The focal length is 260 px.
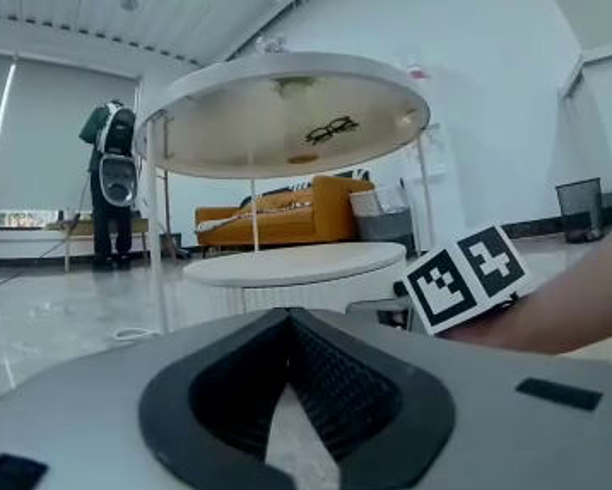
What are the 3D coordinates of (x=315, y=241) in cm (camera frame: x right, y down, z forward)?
(5.7, -1.9, 157.6)

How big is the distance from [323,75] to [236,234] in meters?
1.959

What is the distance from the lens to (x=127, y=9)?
1.452 metres

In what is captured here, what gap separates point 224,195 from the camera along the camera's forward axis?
3.339 m

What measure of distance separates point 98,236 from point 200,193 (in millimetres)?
1704

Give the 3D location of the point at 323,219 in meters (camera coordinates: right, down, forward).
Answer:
(0.106, -0.147, 1.515)

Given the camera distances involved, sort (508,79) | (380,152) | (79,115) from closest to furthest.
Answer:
(380,152) < (508,79) < (79,115)

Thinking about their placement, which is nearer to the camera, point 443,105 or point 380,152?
point 380,152

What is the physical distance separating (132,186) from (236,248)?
45.66 inches

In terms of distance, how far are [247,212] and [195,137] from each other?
6.597 feet

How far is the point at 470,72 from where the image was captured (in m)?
1.314

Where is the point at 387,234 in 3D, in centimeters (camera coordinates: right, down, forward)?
(43.9, -4.6, 139.4)

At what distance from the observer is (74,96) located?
2110mm

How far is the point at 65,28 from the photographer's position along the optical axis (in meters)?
1.635

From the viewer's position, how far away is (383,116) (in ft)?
1.271

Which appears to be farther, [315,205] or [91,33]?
[91,33]

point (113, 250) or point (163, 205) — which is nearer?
point (113, 250)

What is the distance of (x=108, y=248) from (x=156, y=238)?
6.954 feet

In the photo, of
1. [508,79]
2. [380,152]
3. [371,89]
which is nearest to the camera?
[371,89]

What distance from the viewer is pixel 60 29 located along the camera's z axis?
63.78 inches

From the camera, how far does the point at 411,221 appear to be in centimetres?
148.4

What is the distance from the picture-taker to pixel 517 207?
4.432 ft

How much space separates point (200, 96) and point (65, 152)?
341.9 centimetres
